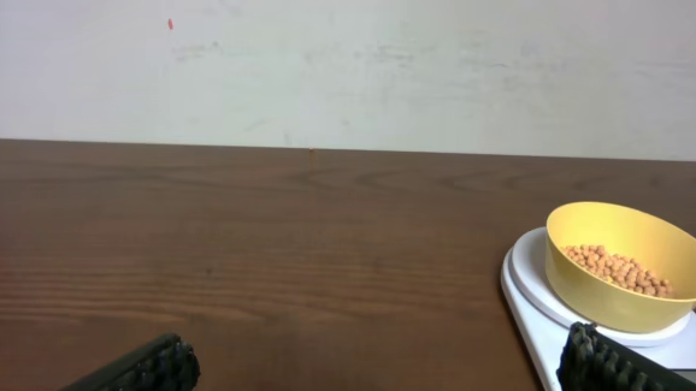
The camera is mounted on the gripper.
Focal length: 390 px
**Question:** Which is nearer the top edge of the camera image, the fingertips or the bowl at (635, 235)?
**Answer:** the bowl at (635, 235)

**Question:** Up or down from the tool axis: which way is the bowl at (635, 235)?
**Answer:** down

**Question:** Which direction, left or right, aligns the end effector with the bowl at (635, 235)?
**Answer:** right

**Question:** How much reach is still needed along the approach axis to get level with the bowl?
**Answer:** about 22.4 cm

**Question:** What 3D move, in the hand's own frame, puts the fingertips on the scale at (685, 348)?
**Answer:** right 22.8 cm, down 14.2 cm, forward 14.6 cm

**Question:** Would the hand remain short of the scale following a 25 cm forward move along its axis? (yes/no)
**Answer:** no

